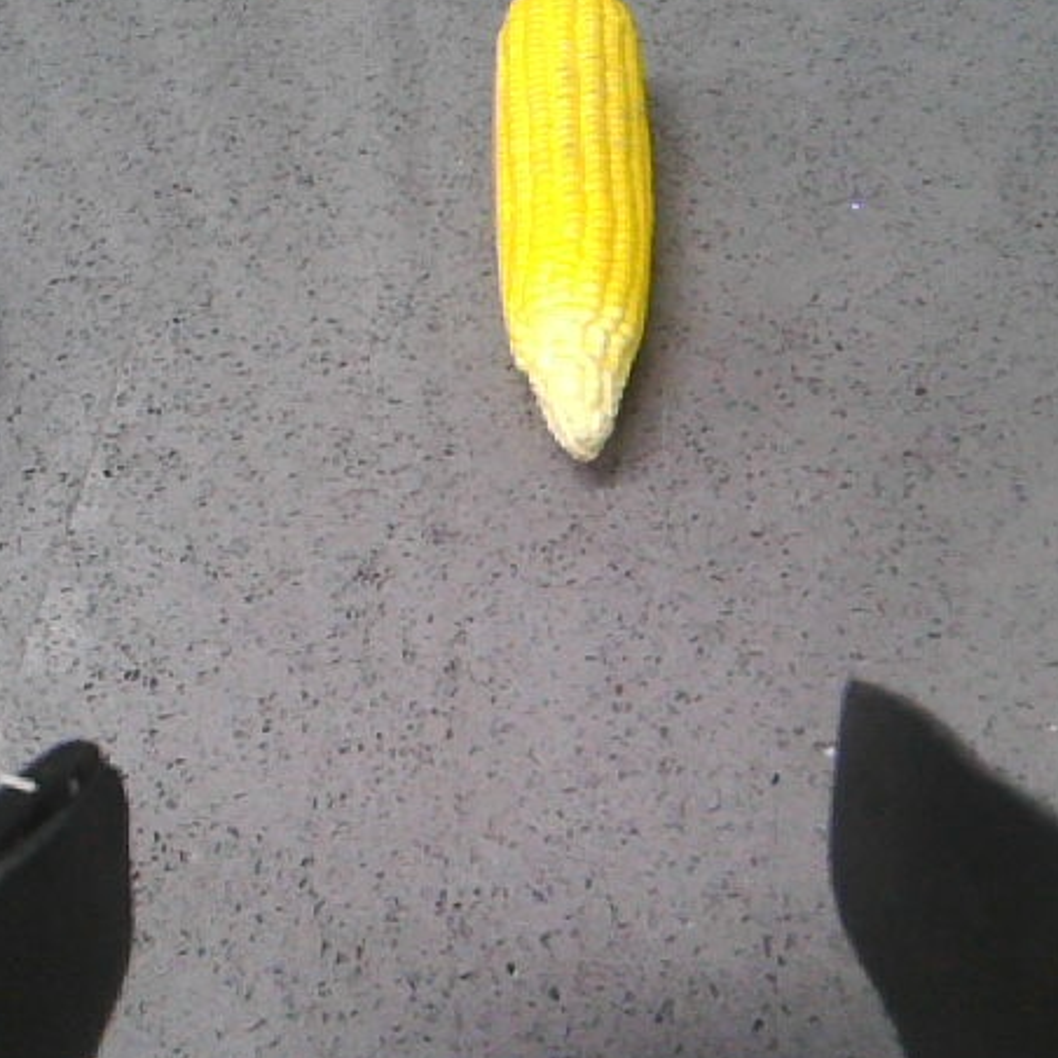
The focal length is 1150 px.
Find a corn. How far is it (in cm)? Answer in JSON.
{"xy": [574, 186], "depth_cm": 32.5}
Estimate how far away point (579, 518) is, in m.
0.31
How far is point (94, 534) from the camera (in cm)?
31.5
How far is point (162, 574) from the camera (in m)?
0.31
